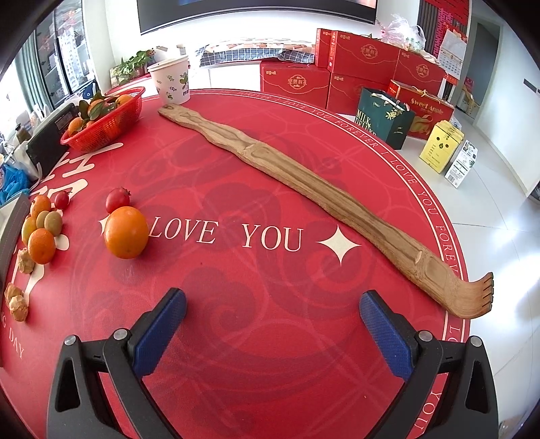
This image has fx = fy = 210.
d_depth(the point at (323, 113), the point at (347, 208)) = 0.106 metres
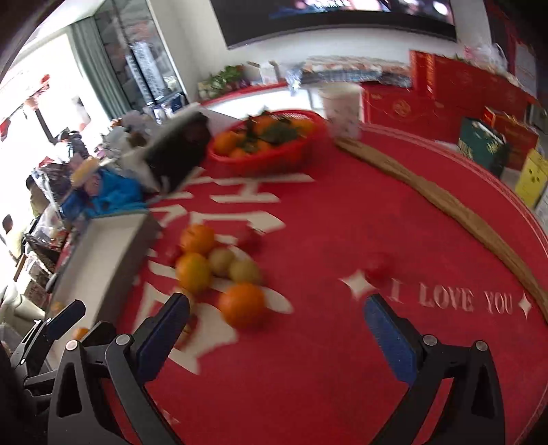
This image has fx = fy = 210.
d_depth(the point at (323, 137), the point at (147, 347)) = 0.258 metres
